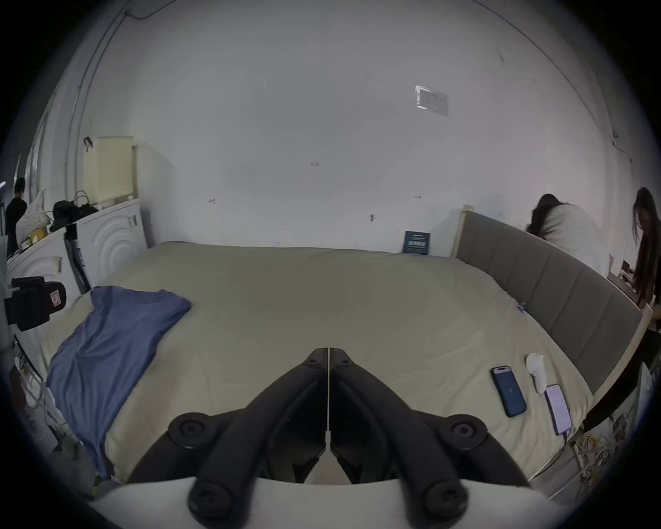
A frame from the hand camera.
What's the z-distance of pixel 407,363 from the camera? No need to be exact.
It's roughly 40 cm from the lens.
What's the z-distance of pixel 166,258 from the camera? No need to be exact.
It's roughly 82 cm from the lens.
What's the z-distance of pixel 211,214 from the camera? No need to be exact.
It's roughly 106 cm from the lens.
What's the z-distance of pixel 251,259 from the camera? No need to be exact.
It's roughly 89 cm from the lens.
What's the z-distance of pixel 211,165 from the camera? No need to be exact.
It's roughly 93 cm from the lens.
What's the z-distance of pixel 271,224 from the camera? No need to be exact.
It's roughly 110 cm from the lens.
